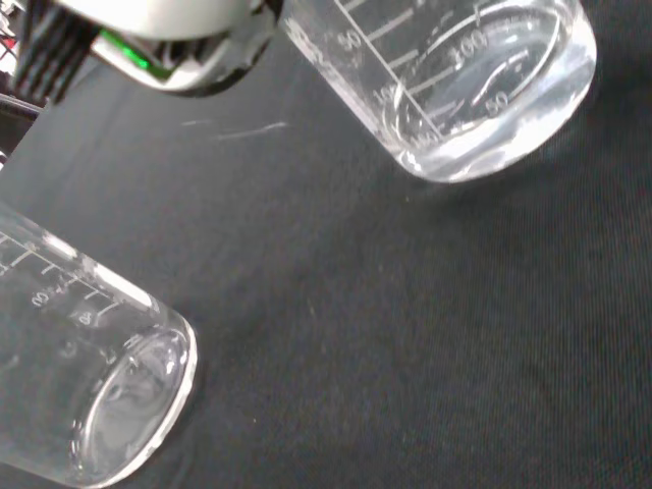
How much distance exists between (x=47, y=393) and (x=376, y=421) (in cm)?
9.4

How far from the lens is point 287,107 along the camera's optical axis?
0.940ft

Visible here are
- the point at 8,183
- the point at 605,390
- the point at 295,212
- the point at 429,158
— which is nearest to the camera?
the point at 605,390

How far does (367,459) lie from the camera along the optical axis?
14.1cm

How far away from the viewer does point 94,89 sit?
595 millimetres

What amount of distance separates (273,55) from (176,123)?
3.05 inches

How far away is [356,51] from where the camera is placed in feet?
0.499

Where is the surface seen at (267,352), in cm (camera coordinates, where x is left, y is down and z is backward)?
(1.8, 3.2, -18.7)

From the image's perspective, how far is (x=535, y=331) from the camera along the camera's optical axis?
133 millimetres

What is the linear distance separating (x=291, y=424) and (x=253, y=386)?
0.023 m

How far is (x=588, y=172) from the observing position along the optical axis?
5.91 inches

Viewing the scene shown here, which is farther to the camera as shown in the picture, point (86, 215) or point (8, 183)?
point (8, 183)

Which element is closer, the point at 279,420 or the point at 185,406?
the point at 279,420

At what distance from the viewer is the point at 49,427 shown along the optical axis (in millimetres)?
177

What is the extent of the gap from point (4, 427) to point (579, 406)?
0.476ft

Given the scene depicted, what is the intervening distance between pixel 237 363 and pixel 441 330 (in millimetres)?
72

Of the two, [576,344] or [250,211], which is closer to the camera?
[576,344]

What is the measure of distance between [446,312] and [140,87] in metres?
0.403

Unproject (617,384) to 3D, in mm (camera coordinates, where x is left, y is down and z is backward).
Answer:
(-53, 26, -116)

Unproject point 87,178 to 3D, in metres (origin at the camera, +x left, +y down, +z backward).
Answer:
(0.165, -0.046, -0.429)

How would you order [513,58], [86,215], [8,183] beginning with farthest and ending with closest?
[8,183], [86,215], [513,58]

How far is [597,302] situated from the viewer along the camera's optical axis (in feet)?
0.421

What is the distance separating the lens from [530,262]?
14.5 cm
